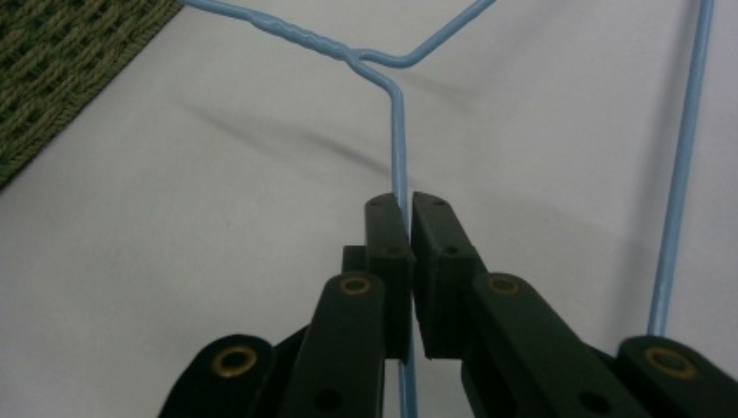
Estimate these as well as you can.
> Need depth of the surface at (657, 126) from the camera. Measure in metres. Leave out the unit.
0.146
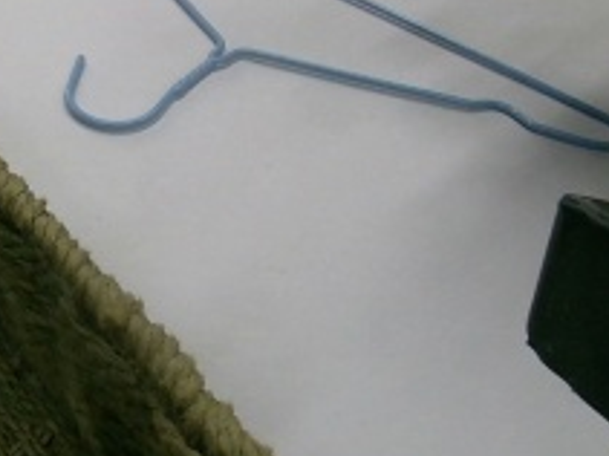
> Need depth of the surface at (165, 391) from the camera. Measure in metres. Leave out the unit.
0.084
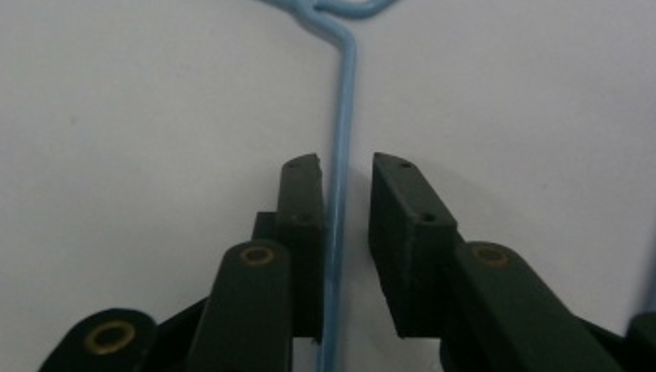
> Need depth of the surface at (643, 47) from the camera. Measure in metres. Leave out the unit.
0.129
